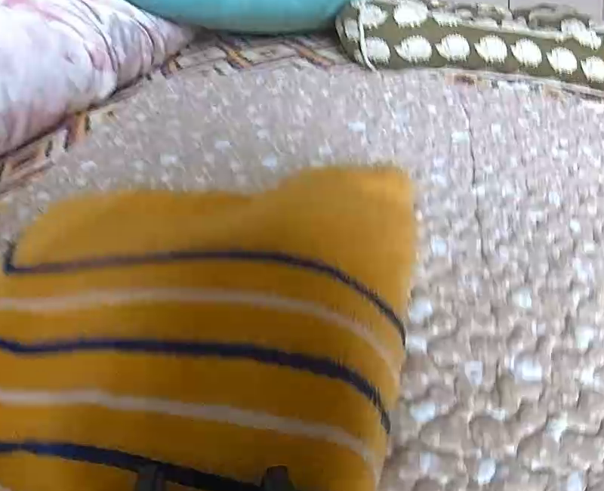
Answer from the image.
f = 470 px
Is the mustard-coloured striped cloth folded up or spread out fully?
It looks folded into a compact, roughly rectangular shape.

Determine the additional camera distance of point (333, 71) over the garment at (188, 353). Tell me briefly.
Point (333, 71) sits 44.3 centimeters further back.

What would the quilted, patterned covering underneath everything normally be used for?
It is normally used to cover a bed or similar surface and make it comfortable to lie on.

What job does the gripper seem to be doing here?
It seems to be handling or folding a piece of striped fabric on a quilted surface.

